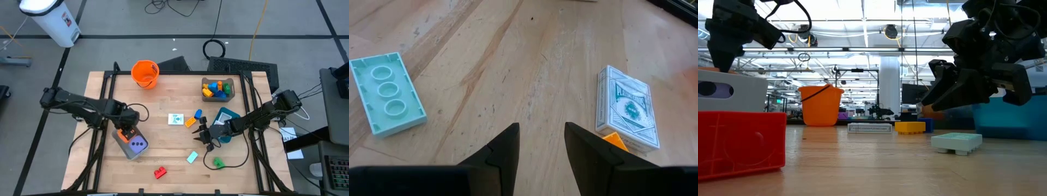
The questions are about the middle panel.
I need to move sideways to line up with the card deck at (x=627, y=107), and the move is 10.4 centimetres to the right.
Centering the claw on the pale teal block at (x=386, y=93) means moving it 11.2 centimetres to the left and 1.5 centimetres up.
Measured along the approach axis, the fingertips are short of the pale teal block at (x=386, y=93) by 2.5 centimetres.
